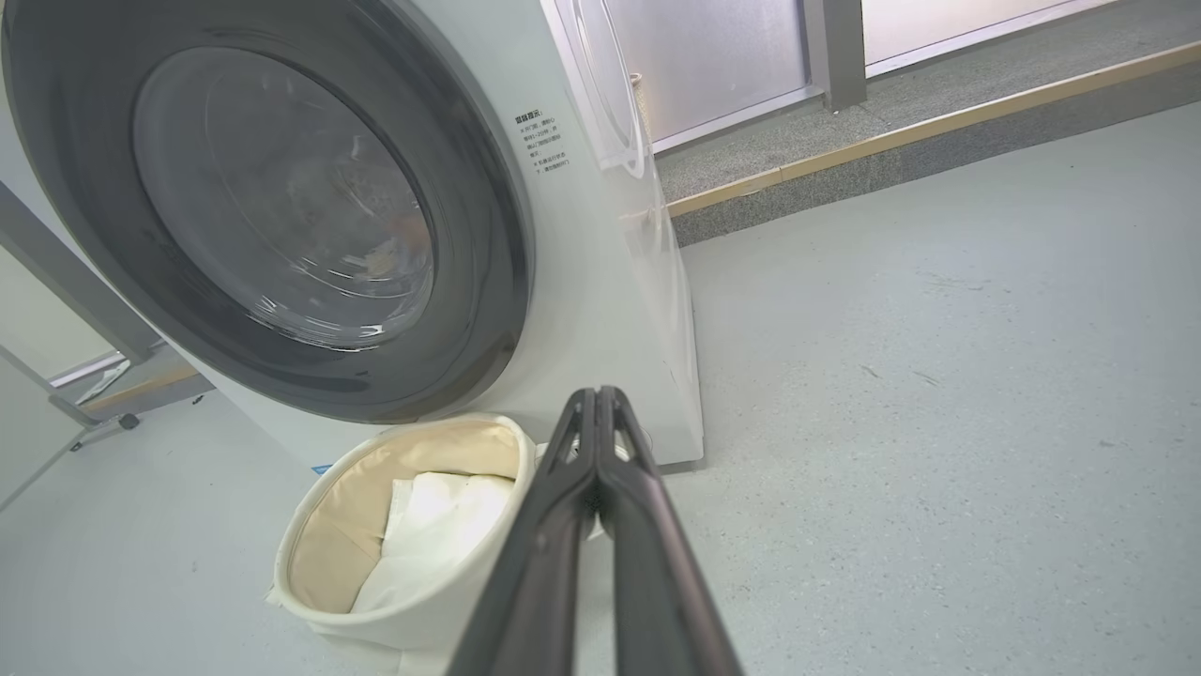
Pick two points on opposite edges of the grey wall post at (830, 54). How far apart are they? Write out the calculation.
Real size ≈ 12.1 cm
Opposite edges: (808, 56), (863, 52)
Size in pixels = sqrt((863 - 808)^2 + (56 - 52)^2) = 55 px
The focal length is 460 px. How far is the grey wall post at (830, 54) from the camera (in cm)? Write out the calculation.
Depth = focal length * real size / size in pixels = 460 * 12.1 / 55 = 101.2 cm
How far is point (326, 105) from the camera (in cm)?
36.6
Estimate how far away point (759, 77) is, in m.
1.156
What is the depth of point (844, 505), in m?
0.518
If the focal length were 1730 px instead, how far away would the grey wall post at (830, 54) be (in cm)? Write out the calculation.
Depth = focal length * real size / size in pixels = 1730 * 12.1 / 55 = 380.6 cm
